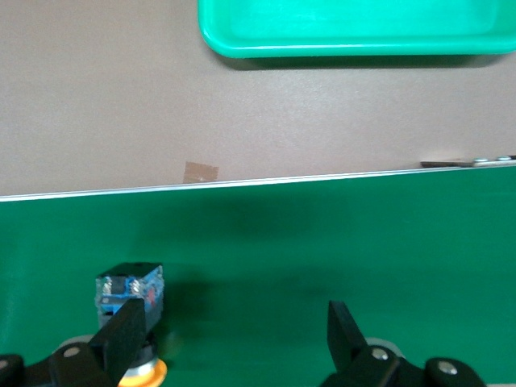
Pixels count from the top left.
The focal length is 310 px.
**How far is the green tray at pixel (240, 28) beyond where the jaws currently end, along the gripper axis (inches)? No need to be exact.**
4

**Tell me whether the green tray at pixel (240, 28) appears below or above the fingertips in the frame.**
above

